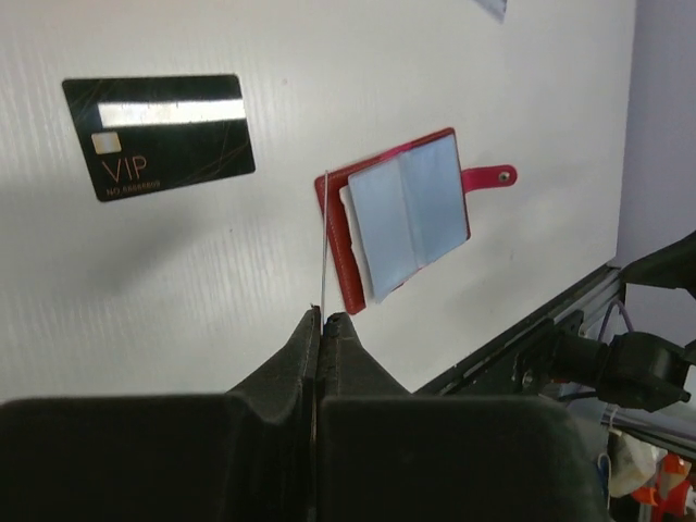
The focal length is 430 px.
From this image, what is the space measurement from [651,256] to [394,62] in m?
0.220

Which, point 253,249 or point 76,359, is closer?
point 76,359

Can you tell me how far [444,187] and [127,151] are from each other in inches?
9.43

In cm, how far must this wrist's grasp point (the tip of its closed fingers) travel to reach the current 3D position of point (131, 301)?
12.0

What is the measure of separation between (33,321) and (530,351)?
1.695 feet

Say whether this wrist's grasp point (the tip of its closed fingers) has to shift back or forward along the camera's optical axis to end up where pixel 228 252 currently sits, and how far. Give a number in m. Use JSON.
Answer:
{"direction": "forward", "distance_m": 0.094}

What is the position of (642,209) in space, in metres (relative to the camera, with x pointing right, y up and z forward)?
(0.506, 0.099, 0.731)

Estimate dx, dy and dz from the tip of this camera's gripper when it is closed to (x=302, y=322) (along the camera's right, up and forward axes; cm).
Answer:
(-0.8, 0.2, -2.1)

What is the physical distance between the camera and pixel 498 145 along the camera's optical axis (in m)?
0.427

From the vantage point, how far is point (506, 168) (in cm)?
38.2

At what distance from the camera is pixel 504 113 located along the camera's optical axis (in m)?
0.426

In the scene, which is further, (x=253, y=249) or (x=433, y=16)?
(x=433, y=16)

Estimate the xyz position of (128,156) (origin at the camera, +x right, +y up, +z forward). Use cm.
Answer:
(-10.6, 5.2, 20.1)

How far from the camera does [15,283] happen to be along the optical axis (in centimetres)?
17.9

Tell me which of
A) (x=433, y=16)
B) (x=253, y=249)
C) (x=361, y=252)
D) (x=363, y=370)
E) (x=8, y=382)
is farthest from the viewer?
(x=433, y=16)

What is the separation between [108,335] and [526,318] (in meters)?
0.473

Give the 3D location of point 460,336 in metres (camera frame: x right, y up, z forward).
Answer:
(0.110, -0.071, 0.428)

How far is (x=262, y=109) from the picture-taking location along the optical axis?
9.67 inches

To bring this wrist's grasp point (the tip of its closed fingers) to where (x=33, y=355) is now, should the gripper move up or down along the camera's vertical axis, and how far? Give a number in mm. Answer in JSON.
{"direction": "down", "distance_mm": 21}

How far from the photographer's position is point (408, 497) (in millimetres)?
29

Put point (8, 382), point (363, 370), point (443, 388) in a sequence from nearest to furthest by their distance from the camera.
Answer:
point (363, 370), point (8, 382), point (443, 388)

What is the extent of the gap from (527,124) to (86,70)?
0.422 m

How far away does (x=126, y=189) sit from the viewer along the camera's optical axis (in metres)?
0.202

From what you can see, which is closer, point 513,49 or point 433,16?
point 433,16

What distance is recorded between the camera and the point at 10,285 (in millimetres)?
177

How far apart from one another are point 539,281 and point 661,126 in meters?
0.389

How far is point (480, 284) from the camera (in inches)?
17.35
